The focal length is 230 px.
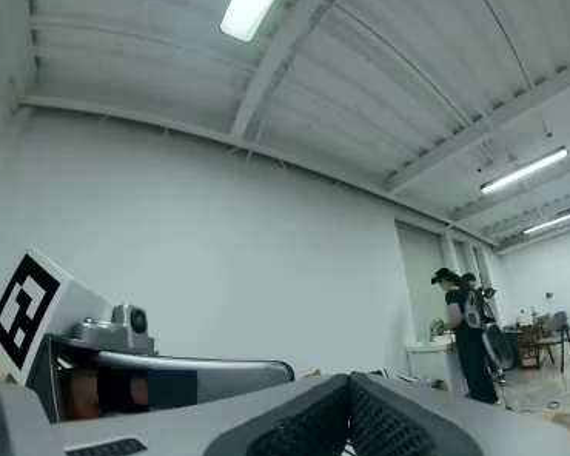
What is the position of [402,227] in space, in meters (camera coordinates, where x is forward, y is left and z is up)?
(3.306, -1.822, 0.043)

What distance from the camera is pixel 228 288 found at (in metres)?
1.757

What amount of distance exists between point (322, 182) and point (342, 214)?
438 mm

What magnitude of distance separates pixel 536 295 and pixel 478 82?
5070mm

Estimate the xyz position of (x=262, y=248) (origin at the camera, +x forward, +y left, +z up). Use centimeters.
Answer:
(201.1, 19.2, -17.5)

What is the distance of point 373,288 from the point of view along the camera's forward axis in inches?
92.08

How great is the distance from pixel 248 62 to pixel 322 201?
1.486 m

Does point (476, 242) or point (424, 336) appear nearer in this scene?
point (424, 336)

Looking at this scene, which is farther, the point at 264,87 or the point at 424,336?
the point at 424,336

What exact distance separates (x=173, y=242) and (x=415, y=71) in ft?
7.549

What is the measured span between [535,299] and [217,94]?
6712mm

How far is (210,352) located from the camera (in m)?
1.515

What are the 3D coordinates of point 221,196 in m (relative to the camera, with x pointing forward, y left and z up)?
(2.044, 0.547, 0.270)

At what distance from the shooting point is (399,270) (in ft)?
8.671

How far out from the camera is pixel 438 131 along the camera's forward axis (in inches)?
80.92

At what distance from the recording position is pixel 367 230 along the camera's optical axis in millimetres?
2662

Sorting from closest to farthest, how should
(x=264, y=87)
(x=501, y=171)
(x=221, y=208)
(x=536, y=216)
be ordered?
(x=264, y=87), (x=221, y=208), (x=501, y=171), (x=536, y=216)

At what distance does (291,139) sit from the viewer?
2365mm

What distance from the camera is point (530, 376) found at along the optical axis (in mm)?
1570

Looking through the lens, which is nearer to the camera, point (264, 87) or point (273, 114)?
point (264, 87)

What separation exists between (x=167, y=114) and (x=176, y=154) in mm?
338

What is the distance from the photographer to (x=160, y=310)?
1513 millimetres

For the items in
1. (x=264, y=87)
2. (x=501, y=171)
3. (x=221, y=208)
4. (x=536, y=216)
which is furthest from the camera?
(x=536, y=216)
